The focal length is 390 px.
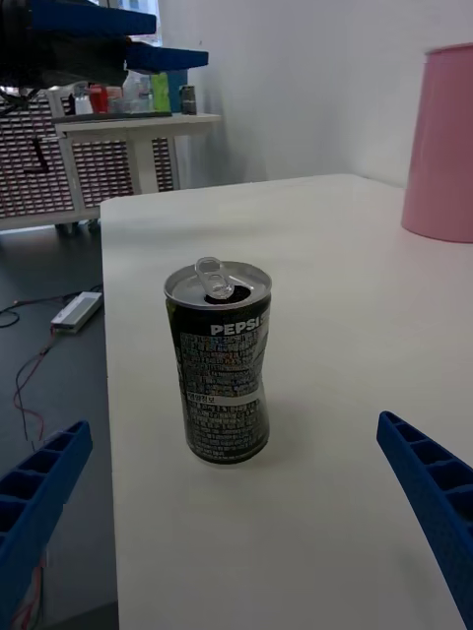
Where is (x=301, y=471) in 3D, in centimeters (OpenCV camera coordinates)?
(3.7, 8.4, 21.1)

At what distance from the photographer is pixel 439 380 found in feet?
0.894

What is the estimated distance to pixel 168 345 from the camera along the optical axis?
325 mm

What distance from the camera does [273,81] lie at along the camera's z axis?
1.282 meters

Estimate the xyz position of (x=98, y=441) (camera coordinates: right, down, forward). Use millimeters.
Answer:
(-462, 425, 1325)

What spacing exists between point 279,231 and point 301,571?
0.475 metres

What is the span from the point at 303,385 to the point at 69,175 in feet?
11.121

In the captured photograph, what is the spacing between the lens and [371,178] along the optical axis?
35.30 inches

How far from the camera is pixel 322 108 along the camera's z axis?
1.034m

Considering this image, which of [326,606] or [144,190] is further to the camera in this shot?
[144,190]

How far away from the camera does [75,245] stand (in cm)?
315.1

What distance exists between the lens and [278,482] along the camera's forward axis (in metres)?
0.205

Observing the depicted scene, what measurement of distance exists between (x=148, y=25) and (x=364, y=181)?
2.236 feet

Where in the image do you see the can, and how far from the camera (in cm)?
(218, 362), 18.0 cm

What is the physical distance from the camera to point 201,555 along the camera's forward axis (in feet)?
0.569

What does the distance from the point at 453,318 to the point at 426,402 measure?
127mm

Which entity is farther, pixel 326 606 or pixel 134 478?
pixel 134 478

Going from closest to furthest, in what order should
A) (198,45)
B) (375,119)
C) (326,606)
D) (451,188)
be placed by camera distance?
(326,606), (451,188), (375,119), (198,45)
